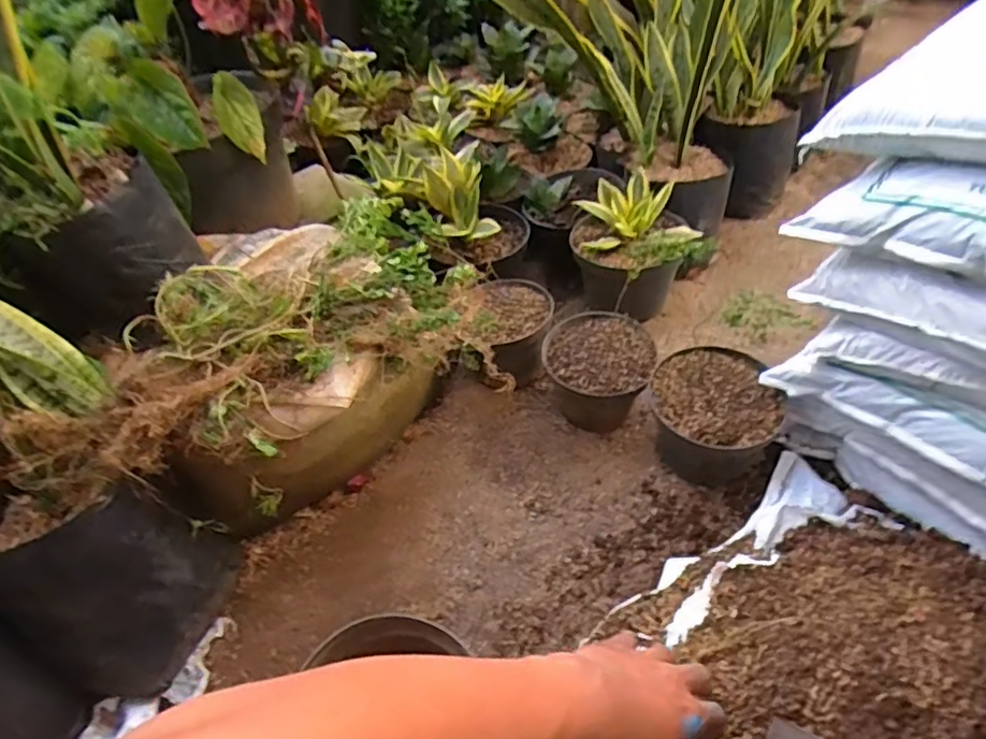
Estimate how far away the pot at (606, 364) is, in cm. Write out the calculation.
Endpoints: (599, 311), (599, 433)
True size ≈ 16.9 cm
Size in the image = 433 - 311 = 122 px
Focal length ≈ 630 px
Depth = focal length × true size / size in the image = 630 × 16.9 / 122 = 87.3 cm
